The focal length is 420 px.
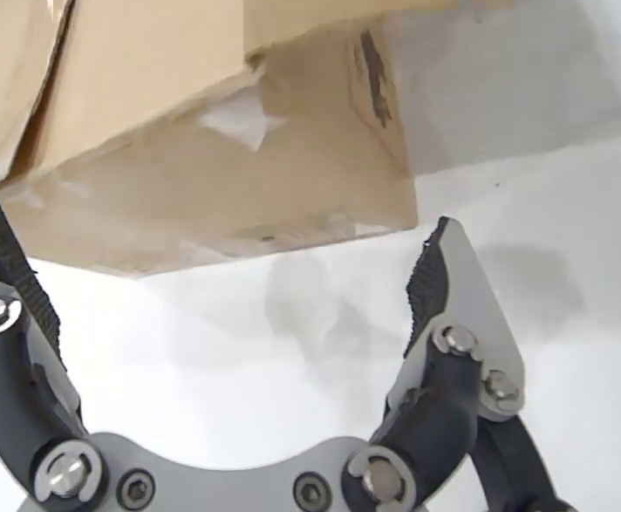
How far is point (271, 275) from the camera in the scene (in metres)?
0.280

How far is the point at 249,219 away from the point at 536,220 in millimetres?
136

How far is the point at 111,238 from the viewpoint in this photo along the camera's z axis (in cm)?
23.2

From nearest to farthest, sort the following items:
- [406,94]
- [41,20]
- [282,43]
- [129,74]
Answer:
[282,43]
[129,74]
[41,20]
[406,94]

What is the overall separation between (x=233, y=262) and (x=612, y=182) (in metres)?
0.210

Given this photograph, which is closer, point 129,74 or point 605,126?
point 129,74

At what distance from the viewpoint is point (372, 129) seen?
0.594 feet

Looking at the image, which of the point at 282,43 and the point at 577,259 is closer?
the point at 282,43

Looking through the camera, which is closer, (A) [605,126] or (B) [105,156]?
(B) [105,156]

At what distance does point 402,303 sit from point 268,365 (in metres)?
0.090

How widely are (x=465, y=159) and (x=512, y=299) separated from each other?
0.248ft

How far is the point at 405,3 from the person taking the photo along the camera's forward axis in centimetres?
10.0

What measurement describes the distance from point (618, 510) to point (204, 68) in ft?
0.733

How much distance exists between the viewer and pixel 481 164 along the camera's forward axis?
0.236m

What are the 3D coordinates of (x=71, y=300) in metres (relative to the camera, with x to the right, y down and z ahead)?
(-0.228, 0.046, 0.376)

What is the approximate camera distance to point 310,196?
0.191 m

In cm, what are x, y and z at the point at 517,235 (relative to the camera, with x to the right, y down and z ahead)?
(9.7, -1.1, 22.1)

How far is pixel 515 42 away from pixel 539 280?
130 mm

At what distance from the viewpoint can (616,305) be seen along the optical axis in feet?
0.655

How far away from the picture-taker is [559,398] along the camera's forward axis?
0.662 feet

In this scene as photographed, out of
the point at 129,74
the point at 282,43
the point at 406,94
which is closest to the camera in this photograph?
the point at 282,43

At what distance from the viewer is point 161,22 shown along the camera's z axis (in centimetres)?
13.7

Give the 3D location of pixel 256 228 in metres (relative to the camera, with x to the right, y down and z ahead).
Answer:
(-0.028, -0.015, 0.227)
